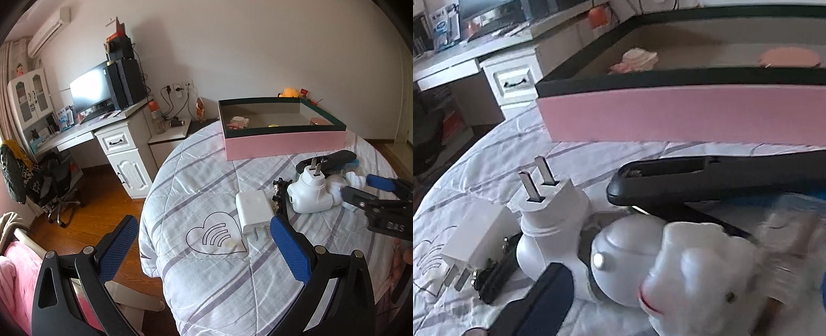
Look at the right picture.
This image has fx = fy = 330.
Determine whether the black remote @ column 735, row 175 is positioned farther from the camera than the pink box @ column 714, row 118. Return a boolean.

false

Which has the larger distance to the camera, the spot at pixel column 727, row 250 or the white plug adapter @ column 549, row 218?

white plug adapter @ column 549, row 218

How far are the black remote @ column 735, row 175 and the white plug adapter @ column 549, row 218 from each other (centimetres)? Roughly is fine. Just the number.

9

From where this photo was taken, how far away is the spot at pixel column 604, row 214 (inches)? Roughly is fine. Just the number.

7

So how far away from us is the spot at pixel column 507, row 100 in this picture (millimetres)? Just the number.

1212

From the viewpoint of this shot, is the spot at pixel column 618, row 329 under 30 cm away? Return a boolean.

true

